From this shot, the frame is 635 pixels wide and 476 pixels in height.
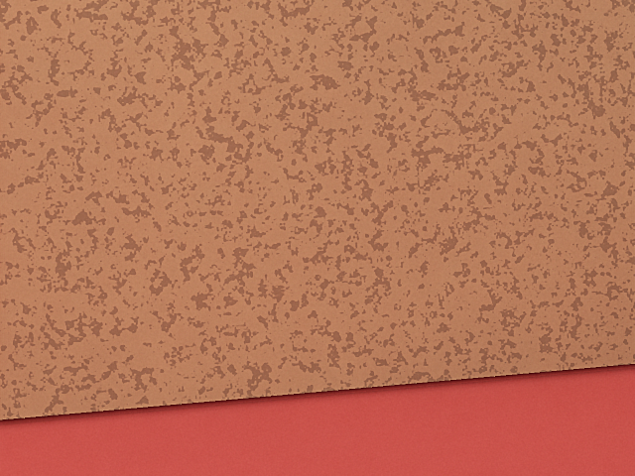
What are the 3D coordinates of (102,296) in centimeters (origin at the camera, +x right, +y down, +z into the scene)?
(-4.4, 1.2, 27.7)

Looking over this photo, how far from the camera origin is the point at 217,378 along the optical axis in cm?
28.1

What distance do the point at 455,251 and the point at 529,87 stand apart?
0.121 ft

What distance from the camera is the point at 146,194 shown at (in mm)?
276

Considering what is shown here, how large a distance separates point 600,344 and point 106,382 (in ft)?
0.340

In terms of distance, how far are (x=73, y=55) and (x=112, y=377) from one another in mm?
66

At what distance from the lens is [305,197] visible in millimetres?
279

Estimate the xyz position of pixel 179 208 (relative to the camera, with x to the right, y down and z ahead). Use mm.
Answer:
(-28, -6, 277)

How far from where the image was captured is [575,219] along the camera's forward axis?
285mm

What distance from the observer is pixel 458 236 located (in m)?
0.283

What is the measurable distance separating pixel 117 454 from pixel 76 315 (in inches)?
1.51

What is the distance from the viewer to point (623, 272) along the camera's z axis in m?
0.288

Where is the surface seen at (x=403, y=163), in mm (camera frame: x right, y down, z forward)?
(18, -15, 281)

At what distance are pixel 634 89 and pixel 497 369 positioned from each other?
65 millimetres

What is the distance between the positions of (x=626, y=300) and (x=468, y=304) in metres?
0.034

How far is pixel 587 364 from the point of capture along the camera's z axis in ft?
0.948

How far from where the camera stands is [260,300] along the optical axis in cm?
28.0

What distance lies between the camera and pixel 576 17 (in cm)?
28.1
